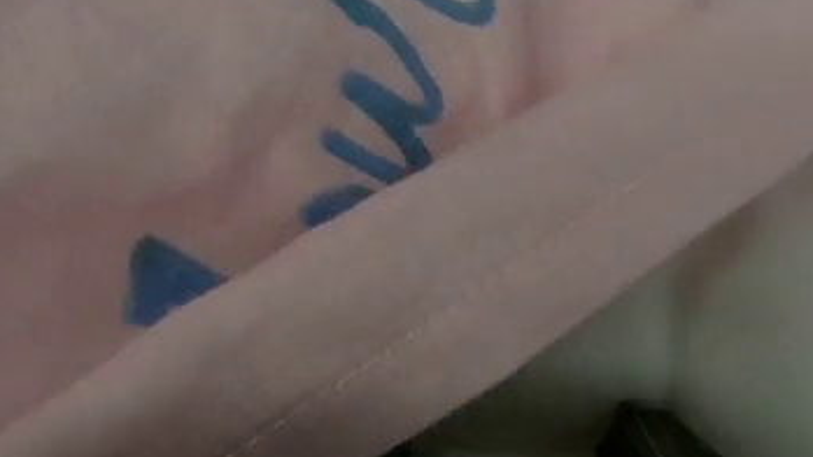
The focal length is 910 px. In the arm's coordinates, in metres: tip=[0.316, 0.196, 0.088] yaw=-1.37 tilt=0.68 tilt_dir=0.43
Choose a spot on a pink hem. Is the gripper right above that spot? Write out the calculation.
Pink hem: at (474, 283)
Going straight down, the gripper lands at: (493, 430)
Gap right in the image ≈ 0.002 m
Gap up in the image ≈ 0.028 m
Image right, in the arm's axes = (cos(yaw), sin(yaw)) = (cos(-1.37), sin(-1.37)) = (0.199, -0.980)
Image up, in the arm's axes = (-sin(yaw), cos(yaw)) = (0.980, 0.199)
Move = gap right × image right + gap up × image up = 0.002 × (0.199, -0.980) + 0.028 × (0.980, 0.199) = (0.028, 0.004) m
Target = tip + move = (0.316, 0.196) + (0.028, 0.004) = (0.344, 0.200) m
Distance to move = √(0.028² + 0.004²) = 0.028 m
Lined up (within 0.02 m)? 0.028 ≥ 0.02, so no
